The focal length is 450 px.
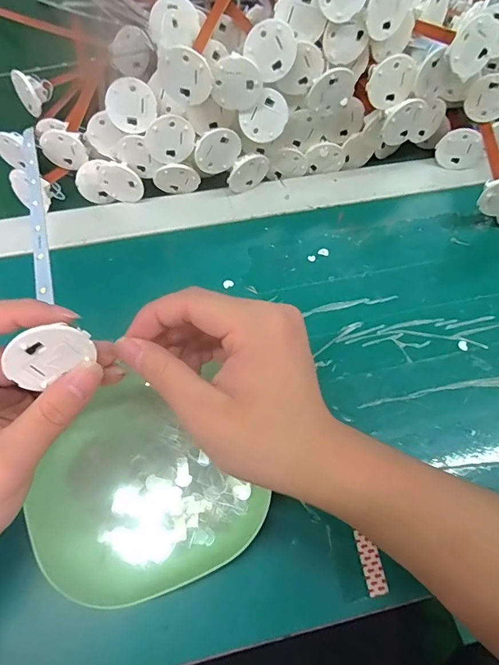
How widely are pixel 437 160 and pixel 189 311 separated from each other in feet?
1.065

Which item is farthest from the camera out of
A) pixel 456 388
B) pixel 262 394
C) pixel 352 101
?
pixel 352 101

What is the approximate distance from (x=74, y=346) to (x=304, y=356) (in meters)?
0.107

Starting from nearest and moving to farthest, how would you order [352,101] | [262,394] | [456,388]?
[262,394] → [456,388] → [352,101]

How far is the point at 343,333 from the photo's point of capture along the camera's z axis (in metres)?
0.347

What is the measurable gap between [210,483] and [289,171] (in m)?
0.280

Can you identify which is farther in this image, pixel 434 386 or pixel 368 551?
pixel 434 386

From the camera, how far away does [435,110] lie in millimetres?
399

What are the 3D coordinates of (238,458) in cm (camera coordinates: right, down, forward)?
(-0.5, 5.7, 20.3)

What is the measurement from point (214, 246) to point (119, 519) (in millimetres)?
217

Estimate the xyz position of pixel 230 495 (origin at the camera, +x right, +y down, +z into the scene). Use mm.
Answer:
(-12, 104, 286)

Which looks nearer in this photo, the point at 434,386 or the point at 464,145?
the point at 434,386

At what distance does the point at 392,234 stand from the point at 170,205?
0.638 ft

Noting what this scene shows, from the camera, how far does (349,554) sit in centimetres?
28.4

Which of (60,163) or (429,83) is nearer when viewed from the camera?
(429,83)

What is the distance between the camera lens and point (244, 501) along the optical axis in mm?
285

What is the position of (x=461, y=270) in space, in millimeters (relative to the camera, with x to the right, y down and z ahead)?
(178, -52, 376)

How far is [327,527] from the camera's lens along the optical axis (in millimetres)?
289

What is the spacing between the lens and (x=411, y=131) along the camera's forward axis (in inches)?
15.95

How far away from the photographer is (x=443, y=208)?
402 mm

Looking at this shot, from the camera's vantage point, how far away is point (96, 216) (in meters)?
0.383

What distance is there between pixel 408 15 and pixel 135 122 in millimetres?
227

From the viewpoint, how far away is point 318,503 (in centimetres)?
20.9
